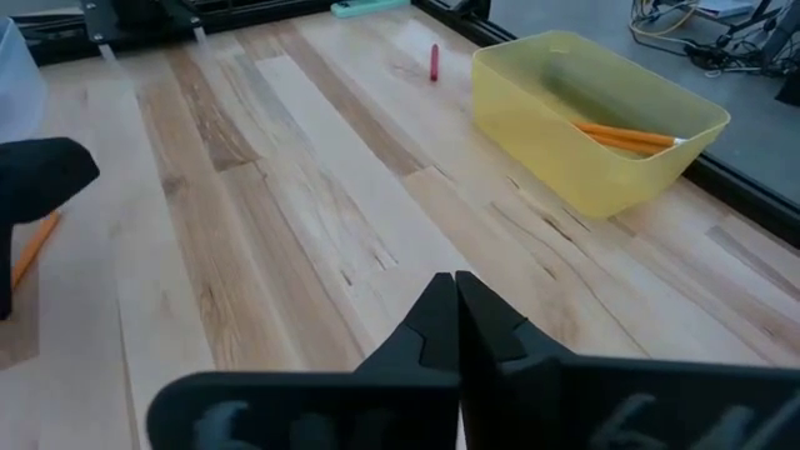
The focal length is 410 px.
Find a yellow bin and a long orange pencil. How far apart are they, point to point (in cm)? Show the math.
Yellow bin: at (554, 81), depth ~ 44.0 cm
Long orange pencil: at (38, 241), depth ~ 29.6 cm
Offset in the image plane ~ 46.3 cm
Depth offset = 44.0 - 29.6 = 14.4 cm
Total distance = sqrt(offset in the image plane**2 + depth offset**2) = sqrt(46.3**2 + 14.4**2) = 48.5 cm
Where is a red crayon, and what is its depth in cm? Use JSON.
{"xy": [434, 49], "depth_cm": 51.3}
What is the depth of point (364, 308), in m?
0.269
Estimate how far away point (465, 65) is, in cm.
49.7
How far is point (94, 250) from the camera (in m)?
0.293
